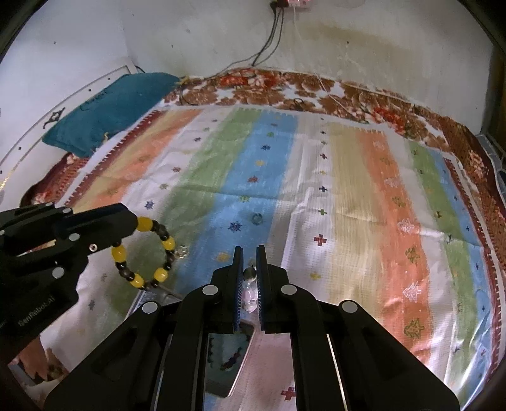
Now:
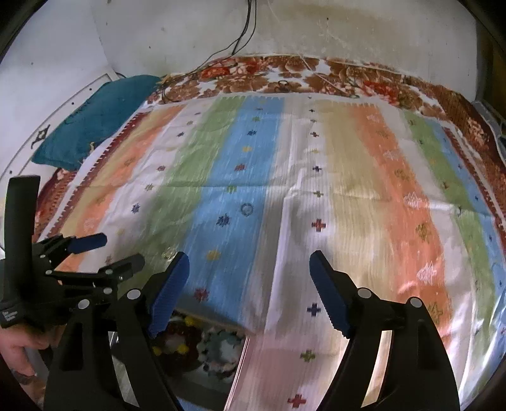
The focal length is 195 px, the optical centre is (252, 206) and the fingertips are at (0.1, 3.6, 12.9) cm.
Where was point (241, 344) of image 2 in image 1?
[249, 341]
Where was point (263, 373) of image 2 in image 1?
[260, 367]
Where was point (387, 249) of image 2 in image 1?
[378, 267]
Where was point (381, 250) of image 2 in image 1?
[373, 267]
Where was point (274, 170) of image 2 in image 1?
[284, 186]
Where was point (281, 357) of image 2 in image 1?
[277, 353]
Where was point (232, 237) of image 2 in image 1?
[241, 243]
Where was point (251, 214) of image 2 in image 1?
[261, 223]
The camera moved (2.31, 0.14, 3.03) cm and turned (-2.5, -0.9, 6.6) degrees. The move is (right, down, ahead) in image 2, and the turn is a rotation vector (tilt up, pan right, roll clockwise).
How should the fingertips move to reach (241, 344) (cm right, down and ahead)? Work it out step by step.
In image 1: (249, 341)
Lens distortion: too large to triangulate
Depth by eye ≈ 17.8 cm
Right of the camera ≈ -1.2 cm
Down from the camera ≈ 15.5 cm
Offset = (right, down, depth) - fingertips = (-1.2, 15.5, 17.8) - (0.1, 3.6, 12.9) = (-1.3, 11.9, 4.9) cm
Between the fingers? no
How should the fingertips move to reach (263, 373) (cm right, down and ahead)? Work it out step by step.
In image 1: (260, 367)
Lens distortion: too large to triangulate
Depth by eye ≈ 15.6 cm
Right of the camera ≈ 1.3 cm
Down from the camera ≈ 18.5 cm
Offset = (right, down, depth) - fingertips = (1.3, 18.5, 15.6) - (0.1, 3.6, 12.9) = (1.2, 14.9, 2.7) cm
Between the fingers? no
